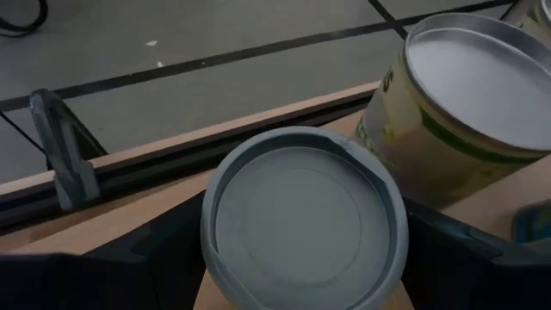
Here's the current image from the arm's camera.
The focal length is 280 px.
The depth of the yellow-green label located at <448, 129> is 91 mm.
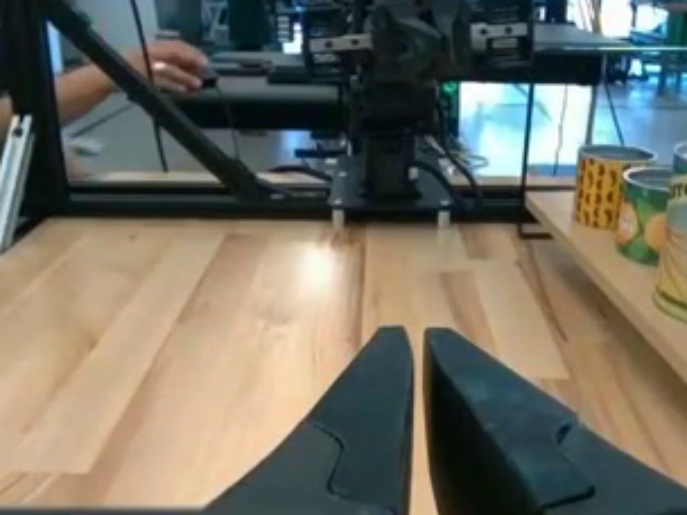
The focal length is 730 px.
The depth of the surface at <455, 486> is 84 mm.
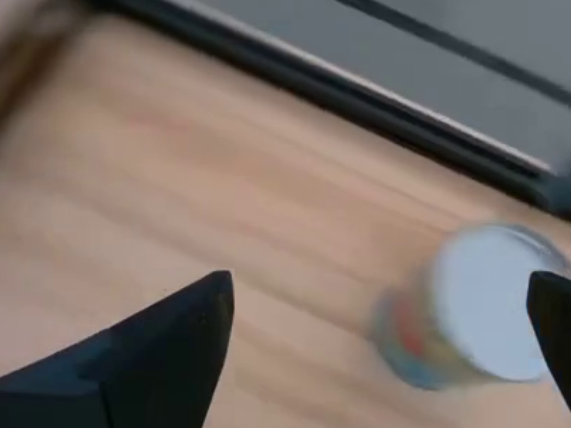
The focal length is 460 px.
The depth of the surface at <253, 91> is 332 mm.
